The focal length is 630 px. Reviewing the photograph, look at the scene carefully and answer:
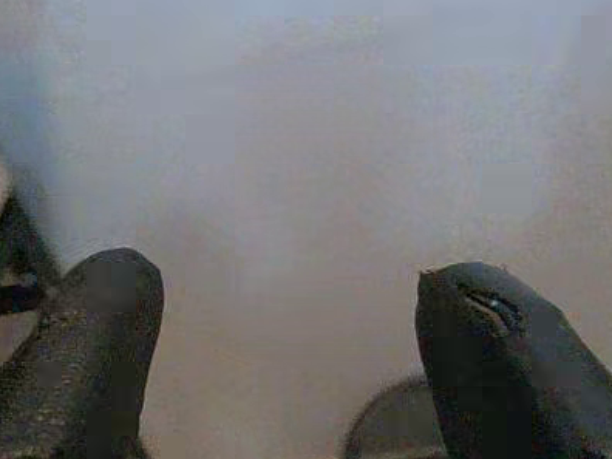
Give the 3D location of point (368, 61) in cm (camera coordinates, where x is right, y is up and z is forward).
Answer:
(4.8, 13.3, 50.8)

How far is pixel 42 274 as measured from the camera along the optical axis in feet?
1.726

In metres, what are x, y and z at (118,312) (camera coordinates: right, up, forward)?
(-0.023, -0.010, 0.076)

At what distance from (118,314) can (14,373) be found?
15 mm

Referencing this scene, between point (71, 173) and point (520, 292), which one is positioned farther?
point (71, 173)

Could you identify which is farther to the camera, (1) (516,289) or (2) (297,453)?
(2) (297,453)

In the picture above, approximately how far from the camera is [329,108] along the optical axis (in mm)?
531

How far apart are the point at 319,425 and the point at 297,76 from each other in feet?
1.652

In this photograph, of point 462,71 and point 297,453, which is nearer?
point 462,71

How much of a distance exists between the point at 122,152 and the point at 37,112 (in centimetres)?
7.7

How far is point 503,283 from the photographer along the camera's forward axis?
0.086 meters

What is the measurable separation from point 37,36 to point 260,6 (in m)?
0.170

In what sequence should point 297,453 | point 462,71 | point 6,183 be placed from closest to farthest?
point 6,183
point 462,71
point 297,453

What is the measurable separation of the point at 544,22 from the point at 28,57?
39.8cm

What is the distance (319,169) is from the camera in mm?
569

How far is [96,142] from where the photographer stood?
0.525 m

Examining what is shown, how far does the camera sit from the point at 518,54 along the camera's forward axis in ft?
1.701

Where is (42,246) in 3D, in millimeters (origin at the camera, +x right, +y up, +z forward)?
(-230, -15, 532)

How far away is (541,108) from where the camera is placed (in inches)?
21.72

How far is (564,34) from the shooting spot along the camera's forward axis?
0.511 meters

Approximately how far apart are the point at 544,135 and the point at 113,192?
1.253ft

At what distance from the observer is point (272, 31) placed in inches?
18.98

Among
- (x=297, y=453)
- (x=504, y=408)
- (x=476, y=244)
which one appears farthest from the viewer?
(x=297, y=453)
